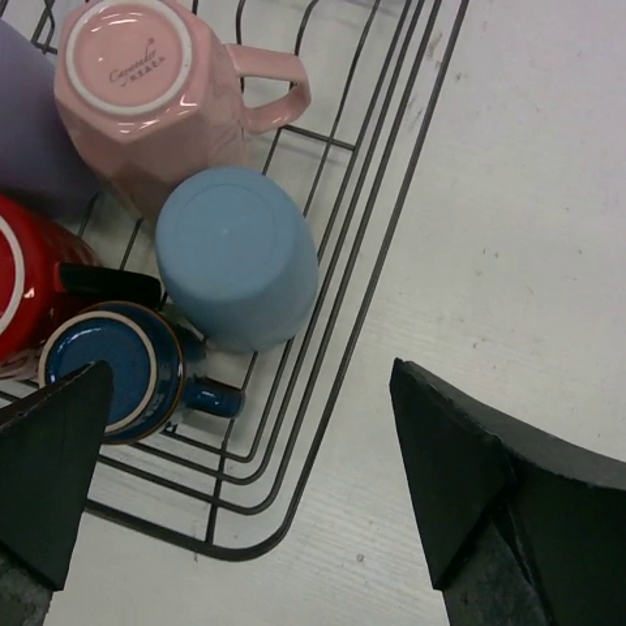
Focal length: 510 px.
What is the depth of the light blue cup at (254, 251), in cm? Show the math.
True size: about 5.9 cm
Opposite edges: (169, 294), (307, 225)
Size in the image = sqrt((307 - 169)^2 + (294 - 225)^2) = 154 px
Distance from the camera = focal length * true size / size in the image = 510 * 5.9 / 154 = 19.5 cm
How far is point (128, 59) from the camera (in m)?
0.186
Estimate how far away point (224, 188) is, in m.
0.187
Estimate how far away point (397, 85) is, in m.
0.325
